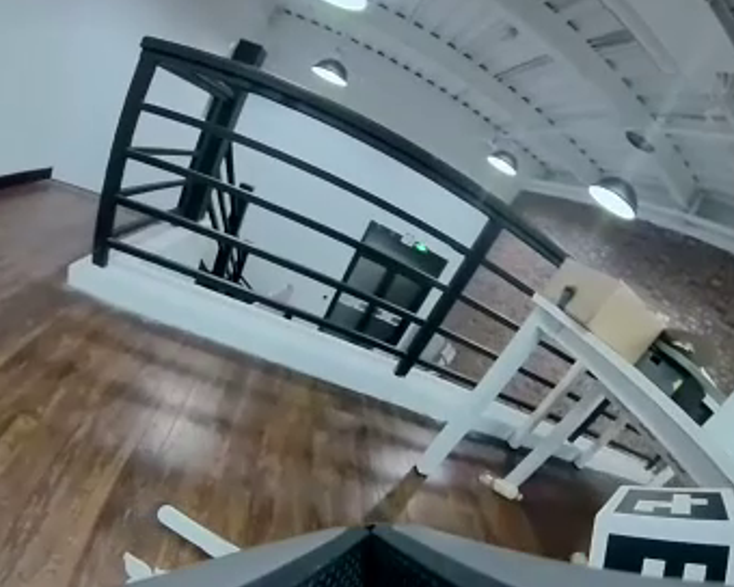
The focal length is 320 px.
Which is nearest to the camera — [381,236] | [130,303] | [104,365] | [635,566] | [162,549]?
[635,566]

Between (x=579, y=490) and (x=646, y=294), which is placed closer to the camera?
(x=579, y=490)

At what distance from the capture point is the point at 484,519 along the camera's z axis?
3.297ft

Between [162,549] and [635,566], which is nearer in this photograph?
[635,566]

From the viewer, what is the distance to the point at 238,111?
1991 mm

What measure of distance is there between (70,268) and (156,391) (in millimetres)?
739

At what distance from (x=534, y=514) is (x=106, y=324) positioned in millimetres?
1945

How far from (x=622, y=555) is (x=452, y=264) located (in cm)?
744.4

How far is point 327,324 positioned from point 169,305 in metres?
0.658

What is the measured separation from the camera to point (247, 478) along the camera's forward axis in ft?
2.484

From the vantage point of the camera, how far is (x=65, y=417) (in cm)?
62.7

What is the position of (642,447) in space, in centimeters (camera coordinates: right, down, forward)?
(268.7, 133.4, 234.7)

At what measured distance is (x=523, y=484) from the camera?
133.1cm

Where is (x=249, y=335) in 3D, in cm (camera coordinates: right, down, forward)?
(-48.7, 16.3, 129.8)

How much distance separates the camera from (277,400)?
111.3 centimetres

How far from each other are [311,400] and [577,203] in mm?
5710

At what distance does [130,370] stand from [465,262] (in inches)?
51.82

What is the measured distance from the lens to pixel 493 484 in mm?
1216

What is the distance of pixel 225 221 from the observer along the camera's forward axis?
131.38 inches

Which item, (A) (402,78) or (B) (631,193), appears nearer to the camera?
(B) (631,193)

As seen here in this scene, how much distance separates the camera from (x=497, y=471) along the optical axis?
1335 millimetres

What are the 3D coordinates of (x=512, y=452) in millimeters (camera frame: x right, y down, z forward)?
(824, 850, 1570)

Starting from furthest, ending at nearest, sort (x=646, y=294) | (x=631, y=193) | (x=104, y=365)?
(x=646, y=294) → (x=631, y=193) → (x=104, y=365)
